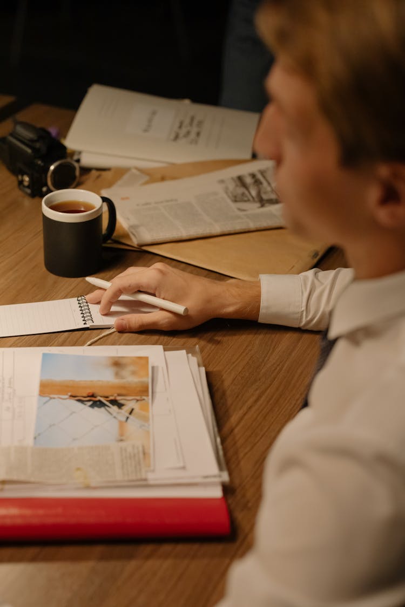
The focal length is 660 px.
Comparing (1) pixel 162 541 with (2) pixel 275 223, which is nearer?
(1) pixel 162 541

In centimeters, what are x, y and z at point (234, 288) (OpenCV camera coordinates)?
(5, -2, 109)

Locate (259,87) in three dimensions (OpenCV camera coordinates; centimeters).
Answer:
(18, -69, 212)

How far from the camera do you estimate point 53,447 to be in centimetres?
76

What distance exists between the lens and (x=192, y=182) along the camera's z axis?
1467mm

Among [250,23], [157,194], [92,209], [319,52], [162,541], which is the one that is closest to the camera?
[319,52]

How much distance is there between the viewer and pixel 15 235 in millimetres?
1273

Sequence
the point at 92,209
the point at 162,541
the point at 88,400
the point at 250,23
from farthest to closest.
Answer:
the point at 250,23, the point at 92,209, the point at 88,400, the point at 162,541

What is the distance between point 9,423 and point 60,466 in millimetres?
94

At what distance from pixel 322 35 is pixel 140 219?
32.9 inches

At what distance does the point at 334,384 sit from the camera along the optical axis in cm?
59

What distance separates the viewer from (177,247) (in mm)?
1260

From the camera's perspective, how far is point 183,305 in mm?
1040

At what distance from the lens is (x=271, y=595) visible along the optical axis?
521mm

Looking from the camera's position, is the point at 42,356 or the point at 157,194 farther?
the point at 157,194

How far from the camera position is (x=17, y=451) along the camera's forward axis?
75 centimetres

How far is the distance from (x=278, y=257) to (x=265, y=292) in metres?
0.20

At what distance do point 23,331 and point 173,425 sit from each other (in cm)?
31

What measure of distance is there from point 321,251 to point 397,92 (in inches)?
31.4

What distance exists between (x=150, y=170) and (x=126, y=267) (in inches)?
16.2

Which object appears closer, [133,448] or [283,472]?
[283,472]

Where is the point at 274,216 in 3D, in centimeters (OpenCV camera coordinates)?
(15, -18, 137)

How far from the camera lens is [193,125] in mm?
1694
